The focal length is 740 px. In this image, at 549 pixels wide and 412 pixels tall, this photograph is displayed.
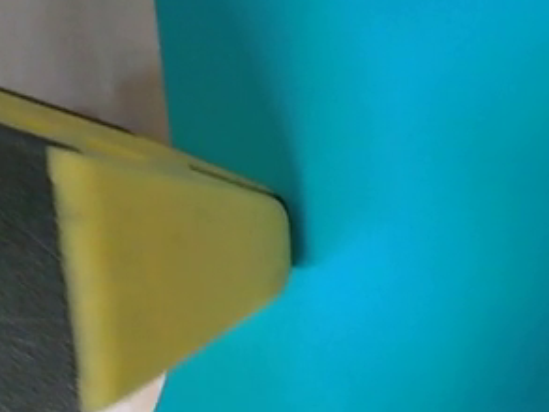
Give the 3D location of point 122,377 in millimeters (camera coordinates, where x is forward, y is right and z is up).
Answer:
(97, -20, -23)

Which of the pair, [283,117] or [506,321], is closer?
[506,321]

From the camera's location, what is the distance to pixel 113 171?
9.5 centimetres

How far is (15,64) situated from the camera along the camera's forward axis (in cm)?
17.8

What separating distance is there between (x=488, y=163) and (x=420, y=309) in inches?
0.95

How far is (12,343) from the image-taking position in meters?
0.094

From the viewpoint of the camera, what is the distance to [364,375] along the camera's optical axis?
0.115m

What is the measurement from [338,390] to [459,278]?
3.3 cm

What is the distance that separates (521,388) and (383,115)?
4.2 cm

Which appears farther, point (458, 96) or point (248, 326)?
point (248, 326)

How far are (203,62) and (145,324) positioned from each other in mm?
51

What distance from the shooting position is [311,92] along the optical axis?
11.3cm

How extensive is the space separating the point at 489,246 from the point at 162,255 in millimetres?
43

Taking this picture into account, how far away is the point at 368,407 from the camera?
115mm

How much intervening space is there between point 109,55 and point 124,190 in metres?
0.063

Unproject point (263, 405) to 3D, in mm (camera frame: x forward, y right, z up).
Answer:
(134, -2, -37)

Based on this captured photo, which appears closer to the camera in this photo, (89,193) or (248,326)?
(89,193)

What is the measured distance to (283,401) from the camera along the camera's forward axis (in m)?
0.130

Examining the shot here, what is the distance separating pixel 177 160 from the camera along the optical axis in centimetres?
12.2

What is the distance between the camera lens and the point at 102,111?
15.6 centimetres

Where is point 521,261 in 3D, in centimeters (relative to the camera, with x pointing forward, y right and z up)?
(9.2, 3.2, -0.7)
